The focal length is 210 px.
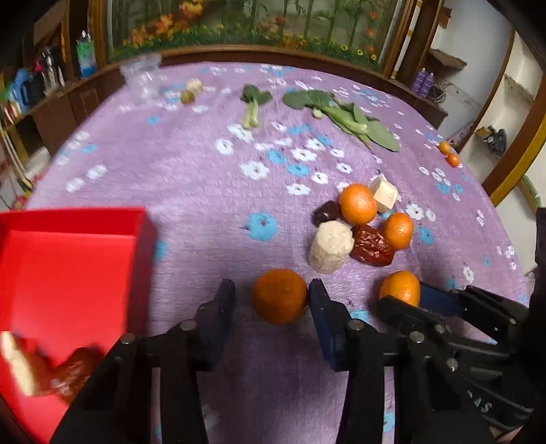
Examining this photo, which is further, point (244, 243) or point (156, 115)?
point (156, 115)

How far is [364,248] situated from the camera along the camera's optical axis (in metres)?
0.146

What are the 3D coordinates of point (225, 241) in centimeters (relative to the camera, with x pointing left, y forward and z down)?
(3.4, 15.2, 0.9)

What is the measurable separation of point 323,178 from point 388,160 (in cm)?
13.4

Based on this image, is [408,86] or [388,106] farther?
[408,86]

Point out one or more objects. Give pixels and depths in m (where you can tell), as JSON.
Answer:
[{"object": "date", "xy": [73, 374]}, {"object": "red tray", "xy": [65, 263]}, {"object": "orange", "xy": [279, 295], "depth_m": 0.111}]

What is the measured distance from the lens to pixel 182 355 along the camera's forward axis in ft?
0.192

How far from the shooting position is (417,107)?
1007 mm

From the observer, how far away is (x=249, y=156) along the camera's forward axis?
8.18 inches

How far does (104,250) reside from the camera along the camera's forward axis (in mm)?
125

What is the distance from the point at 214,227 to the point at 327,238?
0.277ft

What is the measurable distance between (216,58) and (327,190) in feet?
3.733

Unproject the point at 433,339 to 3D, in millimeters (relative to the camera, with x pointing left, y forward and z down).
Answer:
(-83, 73, 57)

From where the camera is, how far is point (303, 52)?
2.845 feet

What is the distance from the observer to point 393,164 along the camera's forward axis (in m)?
0.253

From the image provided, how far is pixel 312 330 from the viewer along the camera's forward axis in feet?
0.409

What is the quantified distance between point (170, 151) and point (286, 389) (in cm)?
24.1

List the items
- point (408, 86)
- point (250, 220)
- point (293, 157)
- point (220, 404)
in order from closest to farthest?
point (220, 404) → point (250, 220) → point (293, 157) → point (408, 86)
